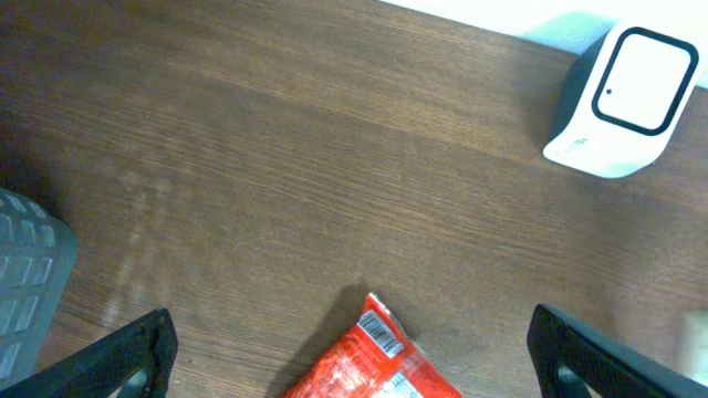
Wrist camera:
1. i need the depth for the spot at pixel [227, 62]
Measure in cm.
39.4 centimetres
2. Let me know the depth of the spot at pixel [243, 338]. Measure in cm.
33.8 centimetres
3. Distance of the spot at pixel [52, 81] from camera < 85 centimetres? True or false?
true
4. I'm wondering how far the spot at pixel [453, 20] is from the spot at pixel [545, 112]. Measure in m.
0.151 metres
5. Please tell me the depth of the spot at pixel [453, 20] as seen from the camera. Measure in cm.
41.8 centimetres
